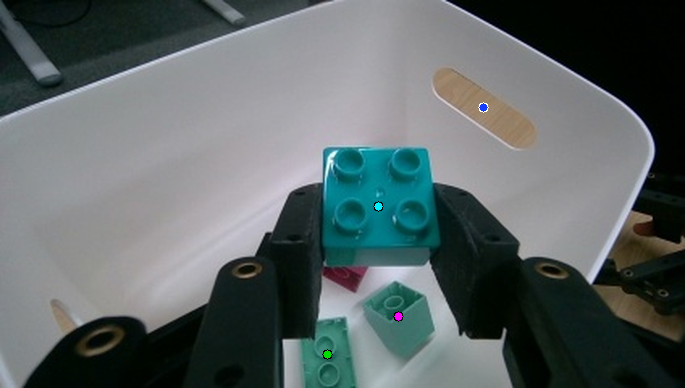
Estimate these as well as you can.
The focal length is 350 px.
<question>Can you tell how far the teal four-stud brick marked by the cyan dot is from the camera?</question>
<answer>About 0.099 m</answer>
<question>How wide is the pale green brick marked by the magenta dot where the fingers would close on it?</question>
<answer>About 0.040 m</answer>
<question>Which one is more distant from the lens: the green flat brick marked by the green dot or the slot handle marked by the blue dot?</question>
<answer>The slot handle</answer>
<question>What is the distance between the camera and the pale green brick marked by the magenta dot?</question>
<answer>About 0.217 m</answer>
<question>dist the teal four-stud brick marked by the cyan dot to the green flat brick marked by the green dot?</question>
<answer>About 0.153 m</answer>
